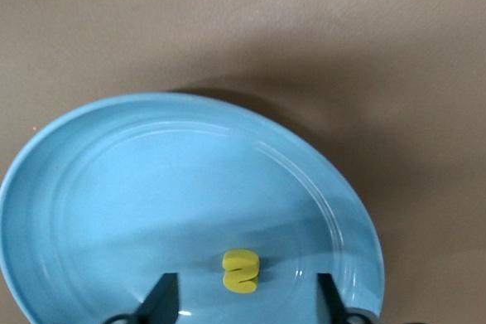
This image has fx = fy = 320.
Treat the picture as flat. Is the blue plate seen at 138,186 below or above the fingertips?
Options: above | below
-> above
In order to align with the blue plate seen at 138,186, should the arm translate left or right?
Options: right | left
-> left
